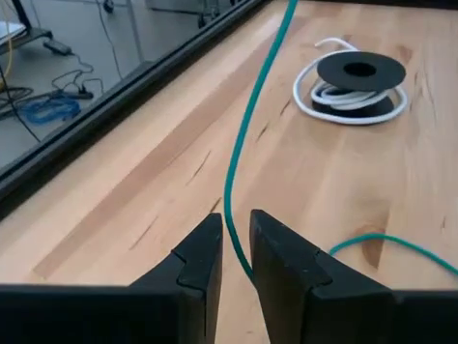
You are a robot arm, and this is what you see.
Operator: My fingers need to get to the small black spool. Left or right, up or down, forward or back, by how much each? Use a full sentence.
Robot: The end effector reaches the small black spool with its fingertips after moving 5 inches right, 2 inches up and 7 inches forward.
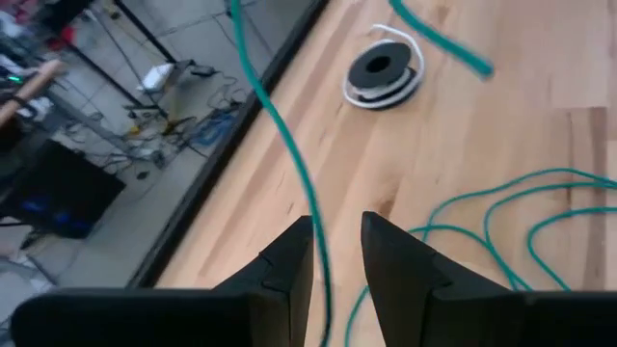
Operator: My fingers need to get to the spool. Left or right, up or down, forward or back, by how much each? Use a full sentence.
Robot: The end effector reaches the spool with its fingertips after moving 2 inches right, 2 inches up and 9 inches forward.
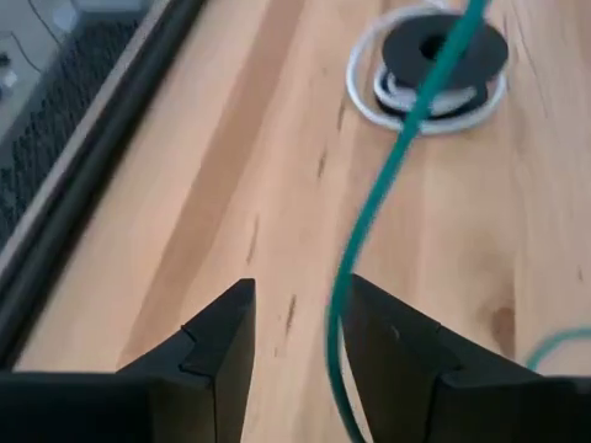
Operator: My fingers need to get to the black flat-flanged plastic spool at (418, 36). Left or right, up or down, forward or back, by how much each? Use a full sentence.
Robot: The end effector reaches the black flat-flanged plastic spool at (418, 36) with its fingertips after moving 3 inches right, 3 inches up and 6 inches forward.
